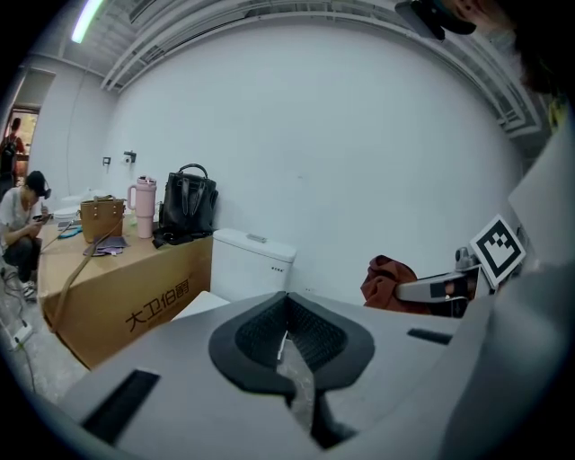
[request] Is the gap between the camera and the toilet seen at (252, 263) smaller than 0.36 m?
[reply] No
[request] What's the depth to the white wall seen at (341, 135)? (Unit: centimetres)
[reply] ~59.7 cm
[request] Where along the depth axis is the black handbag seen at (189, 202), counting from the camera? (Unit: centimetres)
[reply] ~53.4 cm
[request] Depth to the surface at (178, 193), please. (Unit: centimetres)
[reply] ~49.9 cm
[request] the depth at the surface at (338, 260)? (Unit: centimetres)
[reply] ~68.8 cm
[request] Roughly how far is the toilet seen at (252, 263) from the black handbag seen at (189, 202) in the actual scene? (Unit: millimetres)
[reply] ~400 mm
